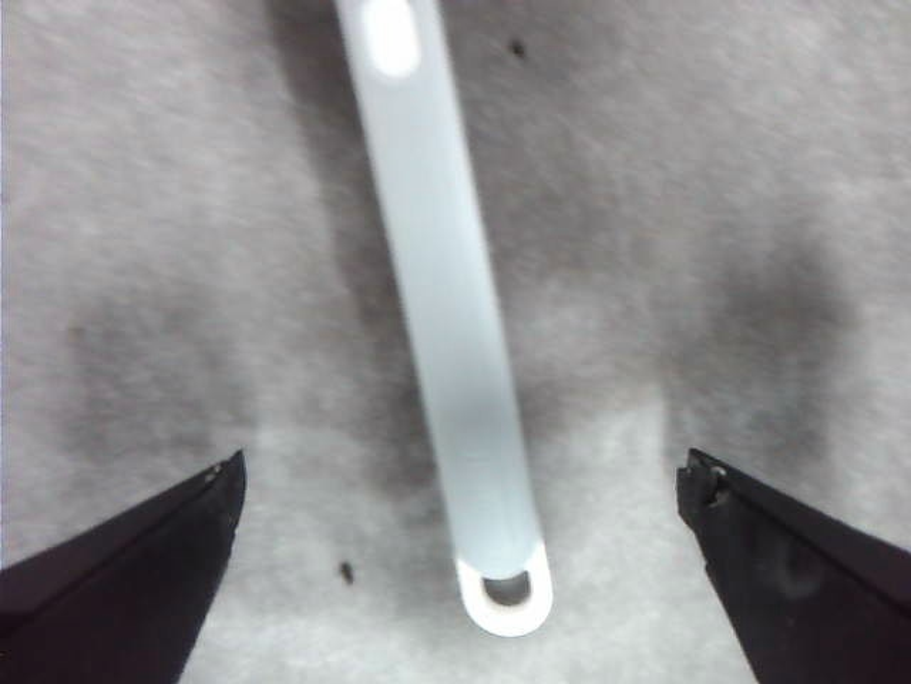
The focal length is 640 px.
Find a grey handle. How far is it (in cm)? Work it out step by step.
Position in the image: (434, 299)
Edges: (406, 322), (497, 303)
Size in the image = √((497 - 406)² + (322 - 303)²) = 93 px
True size ≈ 1.9 cm
Distance = focal length · true size / size in the image = 640 · 1.9 / 93 = 13.1 cm
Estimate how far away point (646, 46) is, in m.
0.14
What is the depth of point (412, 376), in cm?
14.4
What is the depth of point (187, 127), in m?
0.14
